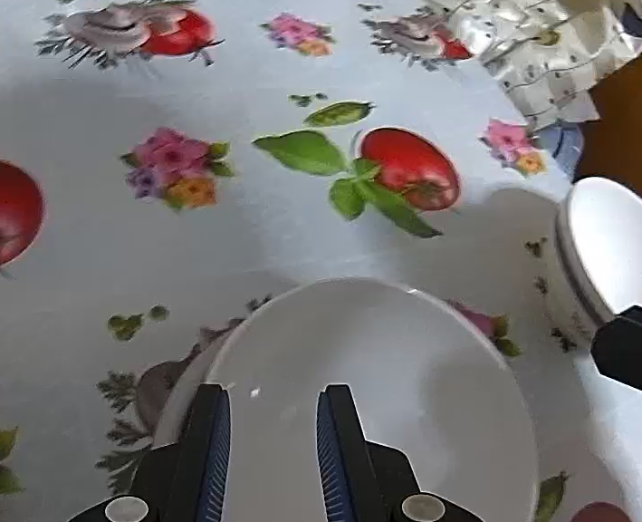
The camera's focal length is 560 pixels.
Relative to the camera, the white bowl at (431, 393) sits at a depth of 7.5 inches.
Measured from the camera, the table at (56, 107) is 10.7 inches away.
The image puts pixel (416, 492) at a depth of 3.4 inches.
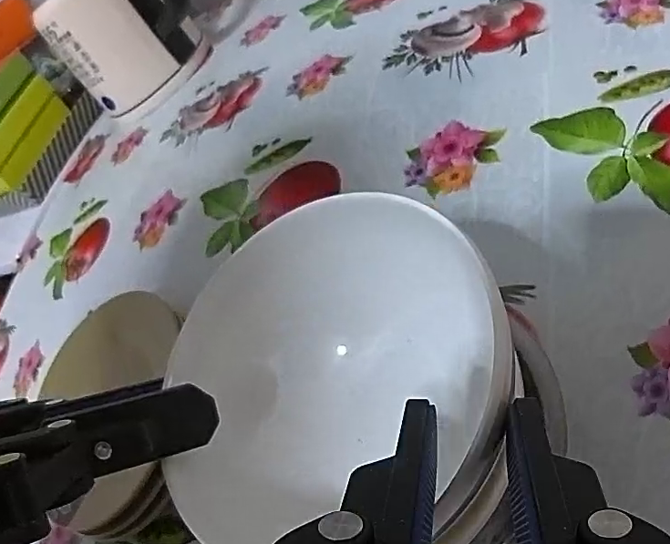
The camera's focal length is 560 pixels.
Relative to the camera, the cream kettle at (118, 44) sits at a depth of 20.7 inches.
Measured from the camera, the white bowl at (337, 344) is 7.5 inches away.
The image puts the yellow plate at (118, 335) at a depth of 13.2 inches.
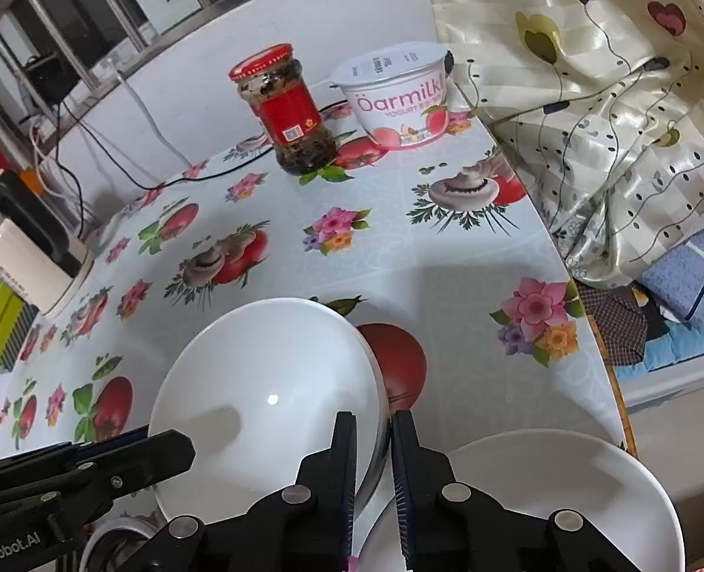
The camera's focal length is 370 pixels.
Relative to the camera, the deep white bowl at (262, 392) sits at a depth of 6.8 inches.
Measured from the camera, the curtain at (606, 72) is 11.2 inches away.
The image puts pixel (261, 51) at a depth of 12.0 inches.
